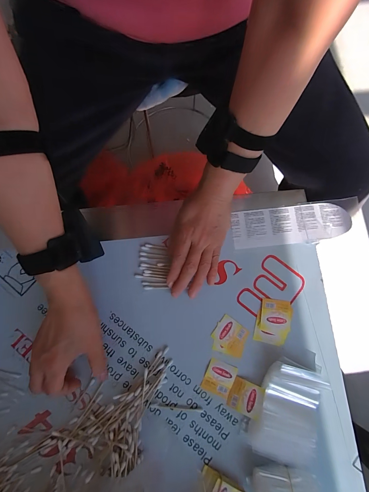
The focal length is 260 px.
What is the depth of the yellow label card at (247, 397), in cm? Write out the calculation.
Endpoints: (229, 390), (260, 405)
Real span: about 4.5 cm
Span in pixels = sqrt((260 - 229)^2 + (405 - 390)^2) = 34 px
Depth = focal length * real span / span in pixels = 260 * 4.5 / 34 = 34.4 cm
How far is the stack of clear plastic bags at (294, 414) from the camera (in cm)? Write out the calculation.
Endpoints: (303, 368), (275, 460)
Real span: about 12.4 cm
Span in pixels = sqrt((303 - 275)^2 + (460 - 368)^2) = 96 px
Depth = focal length * real span / span in pixels = 260 * 12.4 / 96 = 33.6 cm
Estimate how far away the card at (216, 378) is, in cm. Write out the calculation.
Endpoints: (224, 362), (211, 393)
Real span: about 4.6 cm
Span in pixels = sqrt((224 - 211)^2 + (393 - 362)^2) = 34 px
Depth = focal length * real span / span in pixels = 260 * 4.6 / 34 = 35.2 cm
